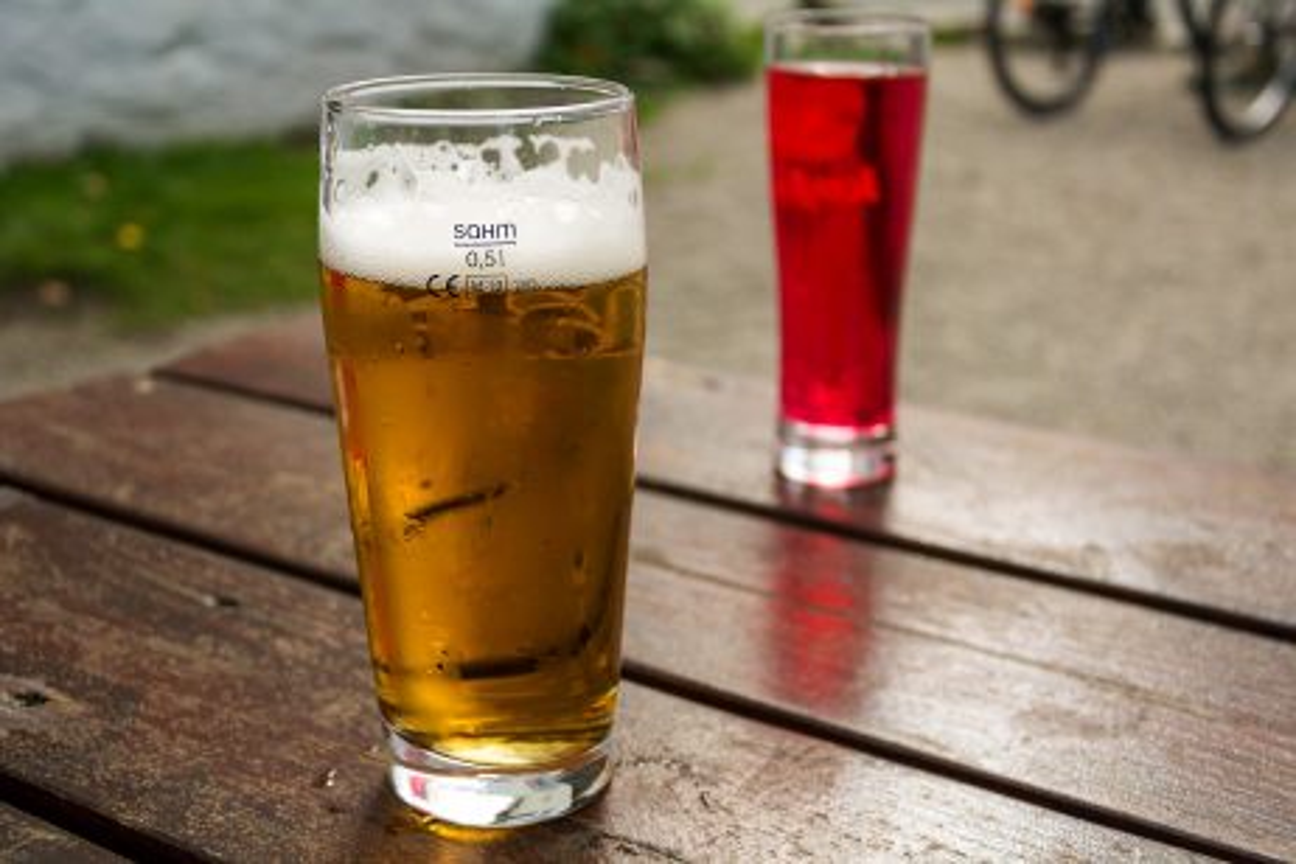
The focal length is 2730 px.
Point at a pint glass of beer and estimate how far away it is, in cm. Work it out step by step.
Location: (489, 419)
Opposite edges: (478, 77), (500, 823)
Size in pixels = sqrt((500 - 478)^2 + (823 - 77)^2) = 746 px
True size ≈ 18.3 cm
Depth = focal length * true size / size in pixels = 2730 * 18.3 / 746 = 67.0 cm
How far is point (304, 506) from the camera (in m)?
0.888
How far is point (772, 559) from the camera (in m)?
0.853
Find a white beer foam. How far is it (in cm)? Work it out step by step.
Location: (483, 214)
Opposite edges: (321, 211), (640, 217)
Size in pixels = sqrt((640 - 321)^2 + (217 - 211)^2) = 319 px
True size ≈ 7.7 cm
Depth = focal length * true size / size in pixels = 2730 * 7.7 / 319 = 65.9 cm
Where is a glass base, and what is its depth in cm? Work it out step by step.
Location: (495, 786)
Opposite edges: (394, 784), (607, 784)
Size in pixels = 607 - 394 = 213 px
True size ≈ 5.3 cm
Depth = focal length * true size / size in pixels = 2730 * 5.3 / 213 = 67.9 cm
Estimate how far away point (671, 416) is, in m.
1.010
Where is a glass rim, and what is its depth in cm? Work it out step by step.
Location: (481, 116)
Opposite edges: (324, 99), (632, 96)
Size in pixels = sqrt((632 - 324)^2 + (99 - 96)^2) = 308 px
True size ≈ 7.7 cm
Depth = focal length * true size / size in pixels = 2730 * 7.7 / 308 = 68.2 cm
